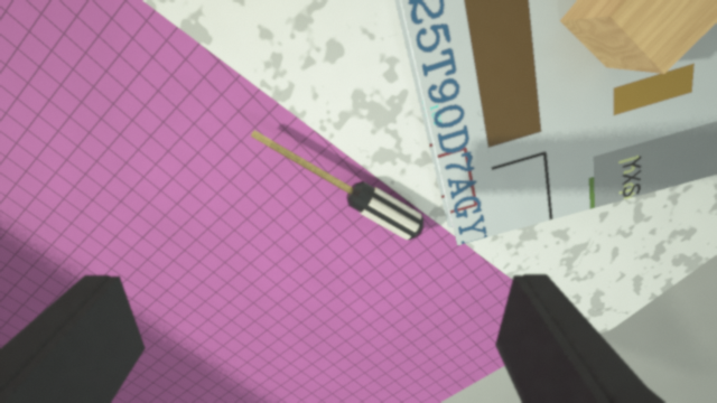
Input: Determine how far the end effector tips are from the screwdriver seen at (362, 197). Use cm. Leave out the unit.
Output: 10
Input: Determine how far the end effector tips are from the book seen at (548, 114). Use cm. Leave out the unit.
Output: 14
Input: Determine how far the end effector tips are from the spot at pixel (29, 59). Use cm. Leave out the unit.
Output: 19
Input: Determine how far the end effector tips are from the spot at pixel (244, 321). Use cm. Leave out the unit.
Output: 17
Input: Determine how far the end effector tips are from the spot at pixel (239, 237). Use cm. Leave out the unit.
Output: 13
